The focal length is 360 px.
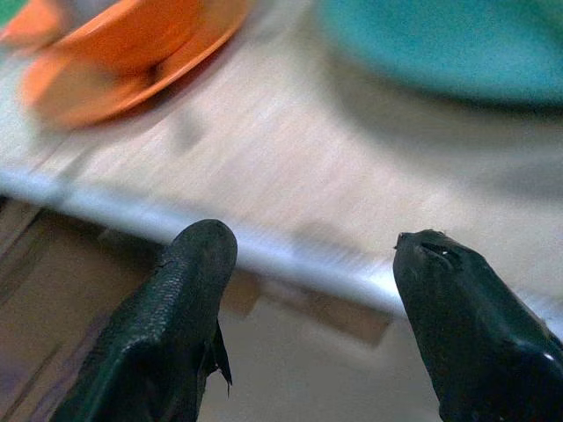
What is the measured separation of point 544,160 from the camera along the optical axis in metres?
0.131

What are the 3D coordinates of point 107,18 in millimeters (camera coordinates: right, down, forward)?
(-100, -111, 203)

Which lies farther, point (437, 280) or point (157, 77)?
point (157, 77)

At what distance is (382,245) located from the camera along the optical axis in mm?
137

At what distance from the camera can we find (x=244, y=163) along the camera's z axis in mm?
186

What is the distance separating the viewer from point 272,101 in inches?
8.06

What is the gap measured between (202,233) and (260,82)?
0.508ft

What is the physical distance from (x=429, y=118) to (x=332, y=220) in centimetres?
6.3

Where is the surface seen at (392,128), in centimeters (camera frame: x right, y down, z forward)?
(4.9, -3.8, 16.2)

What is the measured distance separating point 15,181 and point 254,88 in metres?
0.189

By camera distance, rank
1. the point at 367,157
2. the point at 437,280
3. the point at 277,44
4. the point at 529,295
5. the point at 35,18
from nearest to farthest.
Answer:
the point at 437,280 < the point at 529,295 < the point at 367,157 < the point at 277,44 < the point at 35,18

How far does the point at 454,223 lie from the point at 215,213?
0.345ft

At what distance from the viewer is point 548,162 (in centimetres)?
13.0

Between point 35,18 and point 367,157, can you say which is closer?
point 367,157

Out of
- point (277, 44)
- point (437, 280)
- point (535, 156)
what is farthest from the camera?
point (277, 44)

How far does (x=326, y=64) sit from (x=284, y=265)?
122 millimetres

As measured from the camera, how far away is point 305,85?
0.660ft

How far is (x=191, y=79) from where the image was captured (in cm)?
24.8

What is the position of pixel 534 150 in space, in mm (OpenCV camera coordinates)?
(94, -23, 134)

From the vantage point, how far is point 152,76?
263 millimetres

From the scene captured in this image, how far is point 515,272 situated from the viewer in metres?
0.116

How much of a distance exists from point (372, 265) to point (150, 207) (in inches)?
4.82

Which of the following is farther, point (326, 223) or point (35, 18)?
point (35, 18)
